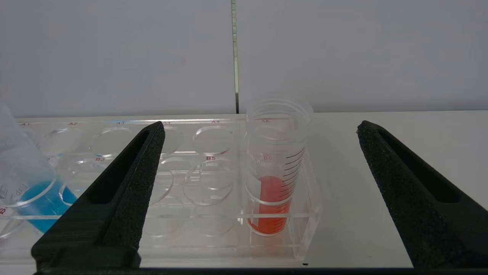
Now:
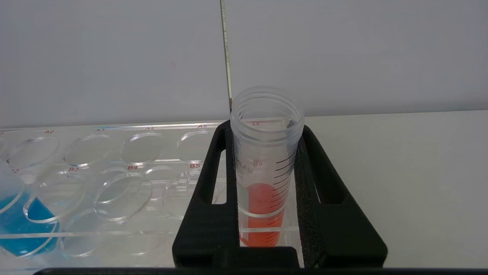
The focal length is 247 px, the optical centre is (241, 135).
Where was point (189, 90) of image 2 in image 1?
[204, 87]
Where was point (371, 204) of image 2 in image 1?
[372, 197]
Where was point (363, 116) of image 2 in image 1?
[368, 115]
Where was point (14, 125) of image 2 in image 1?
[41, 117]
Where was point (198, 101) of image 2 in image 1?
[211, 97]
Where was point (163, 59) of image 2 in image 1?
[181, 58]
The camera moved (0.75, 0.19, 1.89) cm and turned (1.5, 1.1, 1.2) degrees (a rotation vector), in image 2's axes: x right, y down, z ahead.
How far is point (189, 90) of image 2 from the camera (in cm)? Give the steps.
Same point in image 1: (204, 87)
Lens distortion: small
With the camera's turn undone = (204, 87) rotated by (-1.5, -1.1, -1.2) degrees = (198, 94)
Parallax in x = 198 - 189 = 9 px, too small to triangulate
Estimated depth: about 28.3 cm
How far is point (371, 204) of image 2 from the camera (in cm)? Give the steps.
Same point in image 1: (372, 197)
Lens distortion: small
With the camera's turn undone = (372, 197) rotated by (-1.5, -1.1, -1.2) degrees = (368, 201)
Parallax in x = 368 - 371 = -3 px, too small to triangulate
Estimated depth: about 21.7 cm
